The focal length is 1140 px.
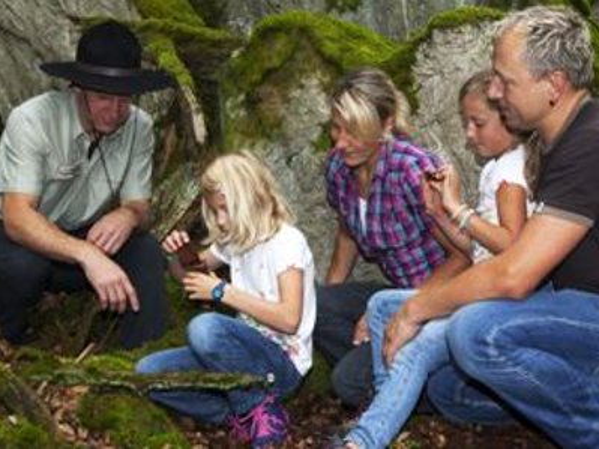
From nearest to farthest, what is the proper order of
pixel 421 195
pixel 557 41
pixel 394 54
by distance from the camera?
pixel 557 41 < pixel 421 195 < pixel 394 54

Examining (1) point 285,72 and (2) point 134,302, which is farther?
(1) point 285,72

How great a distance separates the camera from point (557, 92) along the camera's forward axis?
5.20 metres

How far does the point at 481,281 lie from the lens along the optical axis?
534 centimetres

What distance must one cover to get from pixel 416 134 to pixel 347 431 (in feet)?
8.53

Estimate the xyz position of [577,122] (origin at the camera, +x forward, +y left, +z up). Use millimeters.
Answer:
(5163, -1260, 463)

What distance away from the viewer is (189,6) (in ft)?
33.1

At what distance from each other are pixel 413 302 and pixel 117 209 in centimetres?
247

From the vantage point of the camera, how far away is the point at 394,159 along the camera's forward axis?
6.37 metres

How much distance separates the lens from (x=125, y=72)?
679 centimetres

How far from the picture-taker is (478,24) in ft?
25.7

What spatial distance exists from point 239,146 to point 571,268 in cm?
321

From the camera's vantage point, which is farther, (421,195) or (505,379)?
(421,195)

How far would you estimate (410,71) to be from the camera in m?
7.93

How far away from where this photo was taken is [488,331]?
17.3ft

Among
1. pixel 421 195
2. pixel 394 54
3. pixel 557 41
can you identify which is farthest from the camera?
pixel 394 54

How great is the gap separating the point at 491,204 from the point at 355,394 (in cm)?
129

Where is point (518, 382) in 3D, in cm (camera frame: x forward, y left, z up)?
(534, -103, -74)

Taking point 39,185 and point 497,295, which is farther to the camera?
point 39,185

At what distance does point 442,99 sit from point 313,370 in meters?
2.18

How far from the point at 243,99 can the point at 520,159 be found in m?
2.82

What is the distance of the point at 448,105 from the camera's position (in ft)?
25.5

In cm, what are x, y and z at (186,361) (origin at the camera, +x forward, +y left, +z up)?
(619, 61, -74)
